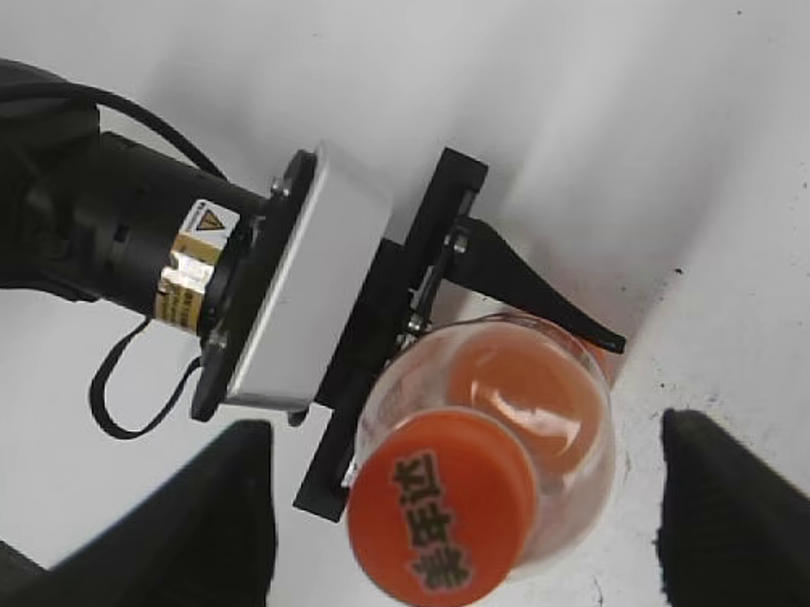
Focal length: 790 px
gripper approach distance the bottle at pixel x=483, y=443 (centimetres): 1.0
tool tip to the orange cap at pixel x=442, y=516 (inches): 0.4
